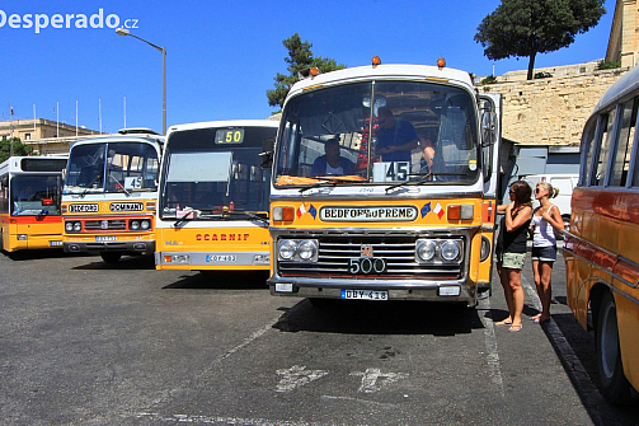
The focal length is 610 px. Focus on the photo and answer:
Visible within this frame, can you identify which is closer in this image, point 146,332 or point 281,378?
point 281,378

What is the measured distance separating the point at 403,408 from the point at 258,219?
18.3ft

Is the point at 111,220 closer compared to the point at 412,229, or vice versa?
the point at 412,229

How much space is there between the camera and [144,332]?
690cm

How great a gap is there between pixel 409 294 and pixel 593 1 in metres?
65.2

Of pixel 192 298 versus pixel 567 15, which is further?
pixel 567 15

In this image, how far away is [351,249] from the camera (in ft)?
20.3

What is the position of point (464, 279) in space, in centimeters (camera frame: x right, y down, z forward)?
(142, 65, 597)

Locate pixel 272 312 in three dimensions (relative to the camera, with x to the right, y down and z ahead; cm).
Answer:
(-63, 133, 809)

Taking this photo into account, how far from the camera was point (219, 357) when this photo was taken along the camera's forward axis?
5755 mm

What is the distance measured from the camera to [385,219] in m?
6.01

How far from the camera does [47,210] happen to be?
53.6 feet

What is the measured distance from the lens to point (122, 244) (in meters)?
12.6

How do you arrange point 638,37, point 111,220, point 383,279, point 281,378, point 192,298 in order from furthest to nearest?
point 638,37 → point 111,220 → point 192,298 → point 383,279 → point 281,378

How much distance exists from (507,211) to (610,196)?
8.03 feet

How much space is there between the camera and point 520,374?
5.19 m

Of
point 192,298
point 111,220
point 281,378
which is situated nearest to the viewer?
point 281,378

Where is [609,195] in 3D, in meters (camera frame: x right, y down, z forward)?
(2.26, -0.14, 4.77)

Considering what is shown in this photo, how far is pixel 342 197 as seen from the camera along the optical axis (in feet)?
20.0

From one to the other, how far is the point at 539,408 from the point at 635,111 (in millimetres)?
2307

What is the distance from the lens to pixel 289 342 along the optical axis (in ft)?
20.8

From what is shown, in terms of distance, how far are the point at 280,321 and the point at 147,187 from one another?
6481 millimetres

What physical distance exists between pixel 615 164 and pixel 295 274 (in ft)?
10.5
